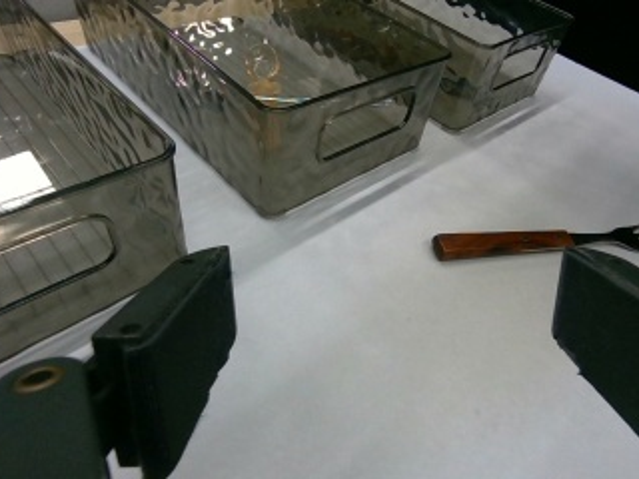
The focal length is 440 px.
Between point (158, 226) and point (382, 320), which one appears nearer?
point (158, 226)

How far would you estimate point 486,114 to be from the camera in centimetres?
37.8

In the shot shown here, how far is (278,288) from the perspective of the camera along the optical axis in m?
0.236

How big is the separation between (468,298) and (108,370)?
0.212m

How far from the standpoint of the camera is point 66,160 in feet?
0.925

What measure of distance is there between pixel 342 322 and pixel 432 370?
5.1 cm

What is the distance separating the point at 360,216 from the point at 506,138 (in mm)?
177

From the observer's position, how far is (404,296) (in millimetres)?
240

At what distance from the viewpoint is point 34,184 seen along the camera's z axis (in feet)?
0.876

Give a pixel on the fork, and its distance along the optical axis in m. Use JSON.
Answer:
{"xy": [564, 238], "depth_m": 0.273}

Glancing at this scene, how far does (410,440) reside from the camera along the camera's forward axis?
0.615 ft

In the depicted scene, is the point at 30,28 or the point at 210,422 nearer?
the point at 210,422

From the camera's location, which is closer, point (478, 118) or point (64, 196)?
point (64, 196)

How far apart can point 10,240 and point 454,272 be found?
212 mm

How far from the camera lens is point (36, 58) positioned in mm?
298

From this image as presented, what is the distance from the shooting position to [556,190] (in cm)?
32.1

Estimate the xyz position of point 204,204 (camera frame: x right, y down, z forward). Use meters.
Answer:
(-0.069, -0.021, 0.273)

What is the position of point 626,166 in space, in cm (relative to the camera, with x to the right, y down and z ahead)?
(27.1, -6.5, 35.7)
